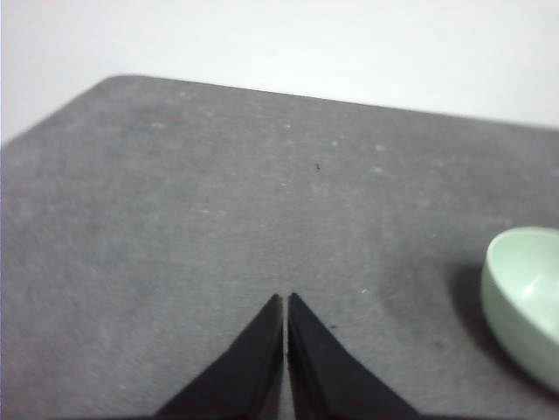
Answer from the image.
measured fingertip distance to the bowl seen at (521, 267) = 10.2 inches
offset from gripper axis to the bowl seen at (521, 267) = right by 7.1 inches; down by 3.1 inches
